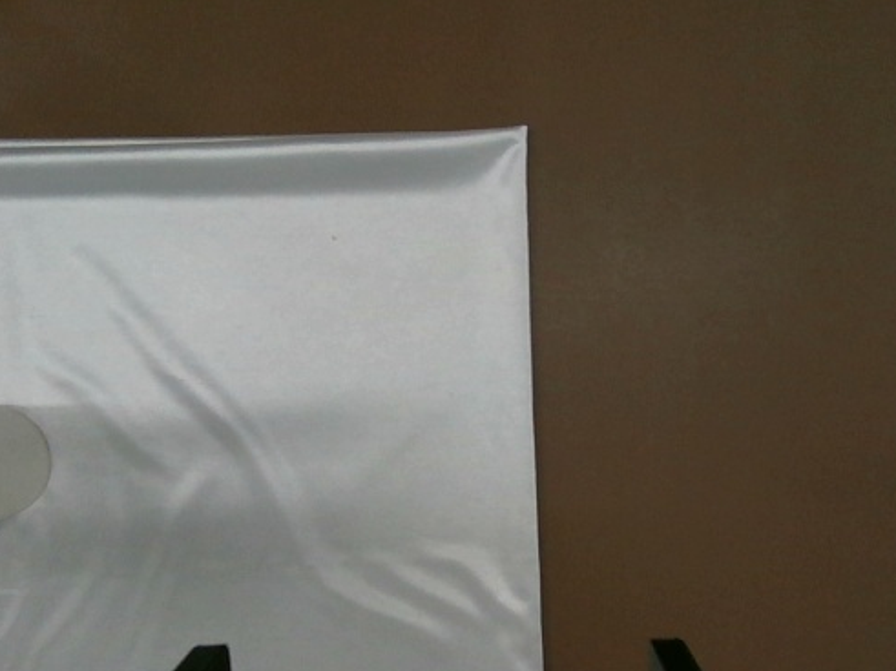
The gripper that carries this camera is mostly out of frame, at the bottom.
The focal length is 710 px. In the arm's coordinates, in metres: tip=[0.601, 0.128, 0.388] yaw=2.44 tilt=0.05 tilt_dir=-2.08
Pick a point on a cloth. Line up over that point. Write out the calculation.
Cloth: at (230, 412)
Going straight down, the gripper lands at: (475, 436)
Offset right in the picture ≈ -0.191 m
Offset up in the picture ≈ 0.021 m
Picture right, in the arm's axes = (cos(yaw), sin(yaw)) = (cos(2.44), sin(2.44)) = (-0.764, 0.645)
Picture up, in the arm's axes = (-sin(yaw), cos(yaw)) = (-0.645, -0.764)
Move = offset right * picture right + offset up * picture up = -0.191 * (-0.764, 0.645) + 0.021 * (-0.645, -0.764) = (0.132, -0.139) m
New position = tip + move = (0.601, 0.128) + (0.132, -0.139) = (0.733, -0.011) m
Length of the move = sqrt(0.132^2 + (-0.139)^2) = 0.192 m
Already lined up (within 0.02 m)? 0.192 >= 0.02, so no
